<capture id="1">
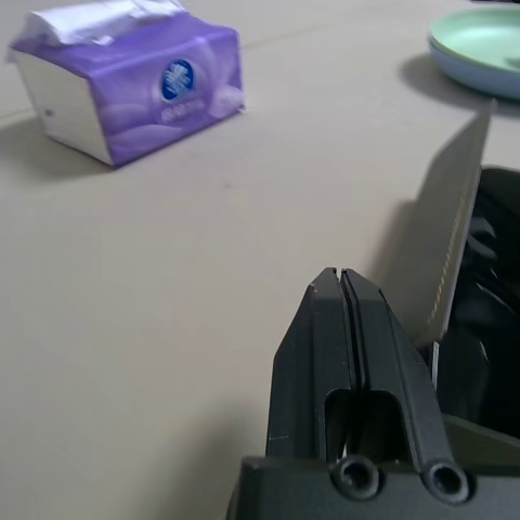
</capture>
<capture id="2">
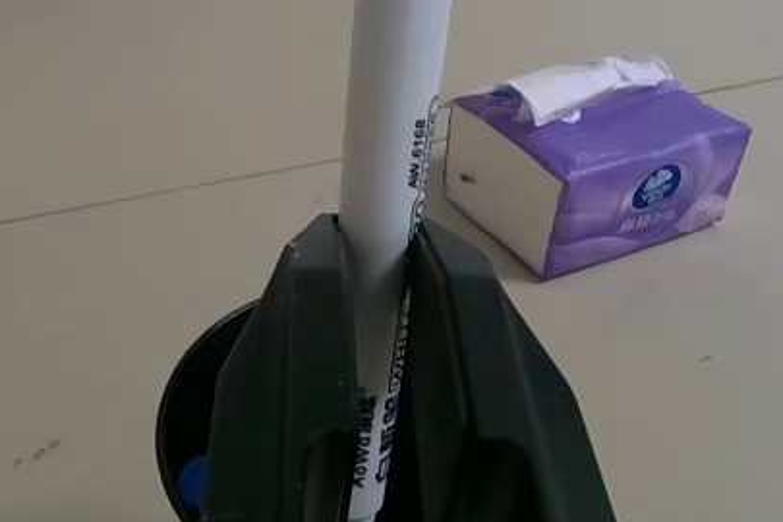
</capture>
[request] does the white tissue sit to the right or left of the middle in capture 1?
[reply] left
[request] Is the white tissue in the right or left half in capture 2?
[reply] right
